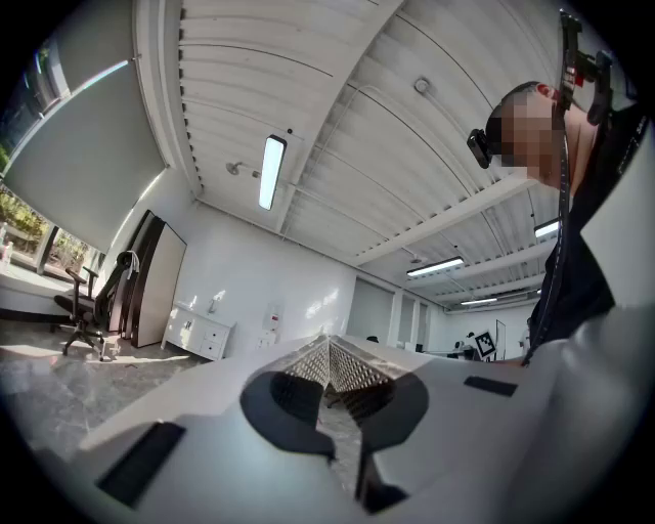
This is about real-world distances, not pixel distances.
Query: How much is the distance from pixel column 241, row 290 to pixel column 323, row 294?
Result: About 5.8 ft apart.
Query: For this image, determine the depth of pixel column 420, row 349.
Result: It's roughly 14.4 ft from the lens.
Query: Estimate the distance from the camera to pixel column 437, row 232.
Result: 7.5 ft.
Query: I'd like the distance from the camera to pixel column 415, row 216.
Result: I'd estimate 7.0 ft.
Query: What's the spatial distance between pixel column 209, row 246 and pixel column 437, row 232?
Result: 14.1 ft
